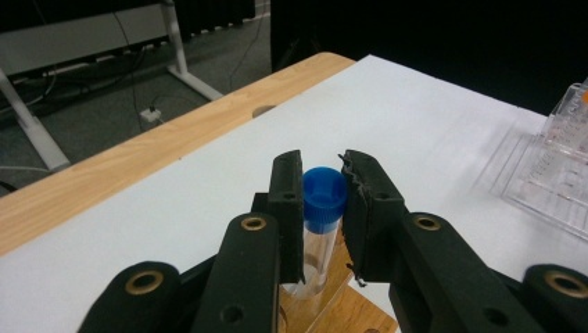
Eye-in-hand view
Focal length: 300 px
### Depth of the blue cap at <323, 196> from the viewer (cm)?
8.9 cm.

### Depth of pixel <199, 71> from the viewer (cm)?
180.7 cm.

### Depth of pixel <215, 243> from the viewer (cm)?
25.1 cm.

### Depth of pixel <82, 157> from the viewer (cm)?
122.4 cm.

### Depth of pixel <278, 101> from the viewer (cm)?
45.6 cm.

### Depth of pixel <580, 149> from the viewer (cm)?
25.3 cm.

